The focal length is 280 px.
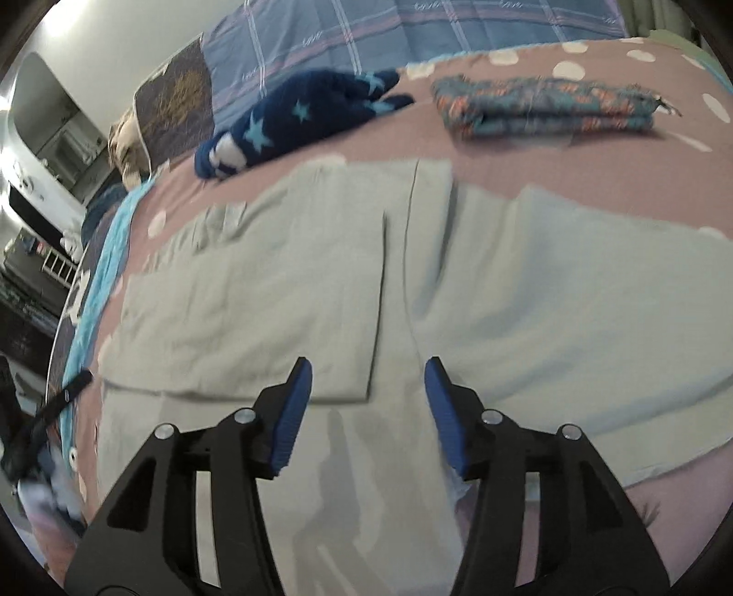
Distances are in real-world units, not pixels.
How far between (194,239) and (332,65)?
0.661 metres

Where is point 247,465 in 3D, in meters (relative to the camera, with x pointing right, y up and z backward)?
(-0.031, -0.046, -0.058)

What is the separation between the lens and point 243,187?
31.0 centimetres

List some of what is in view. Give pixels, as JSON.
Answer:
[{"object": "blue checked blanket", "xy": [390, 36]}]

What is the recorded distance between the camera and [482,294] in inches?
5.11

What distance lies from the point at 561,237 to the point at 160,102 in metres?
1.397

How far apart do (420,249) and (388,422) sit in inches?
3.57

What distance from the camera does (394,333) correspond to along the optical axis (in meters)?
0.134

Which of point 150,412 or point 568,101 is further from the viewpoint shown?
point 150,412

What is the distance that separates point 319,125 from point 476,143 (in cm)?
17.9

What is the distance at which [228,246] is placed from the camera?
0.244 meters

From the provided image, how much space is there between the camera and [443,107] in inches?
7.01

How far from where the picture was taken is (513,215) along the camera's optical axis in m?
0.142

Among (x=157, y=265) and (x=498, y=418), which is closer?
(x=498, y=418)

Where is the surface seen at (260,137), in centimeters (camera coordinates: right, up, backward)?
(-13.8, 19.9, -30.8)

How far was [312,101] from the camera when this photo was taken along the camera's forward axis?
0.811ft

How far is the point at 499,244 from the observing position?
0.453 ft
